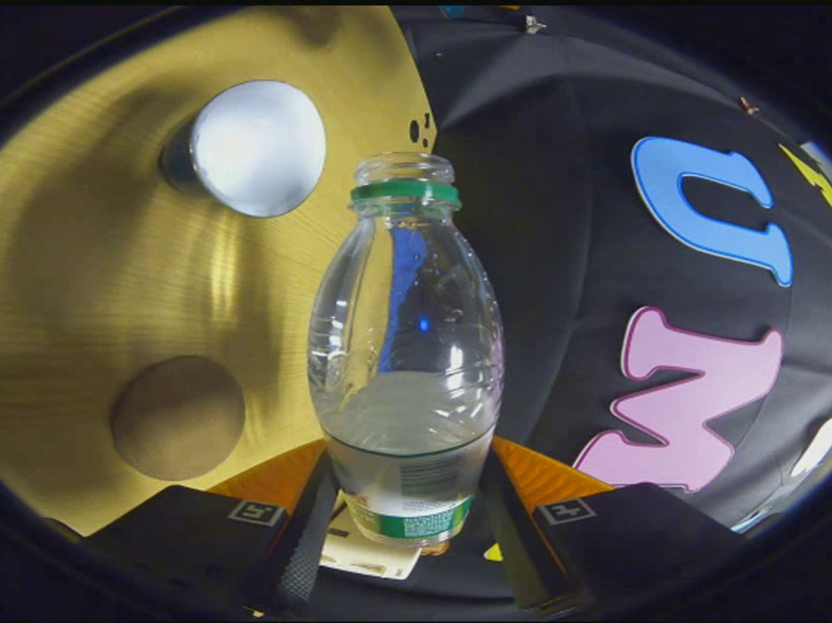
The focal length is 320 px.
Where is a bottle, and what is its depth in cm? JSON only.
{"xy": [404, 325], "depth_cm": 8.4}
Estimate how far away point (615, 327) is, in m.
0.375
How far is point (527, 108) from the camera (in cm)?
38.9
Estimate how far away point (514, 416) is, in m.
0.432
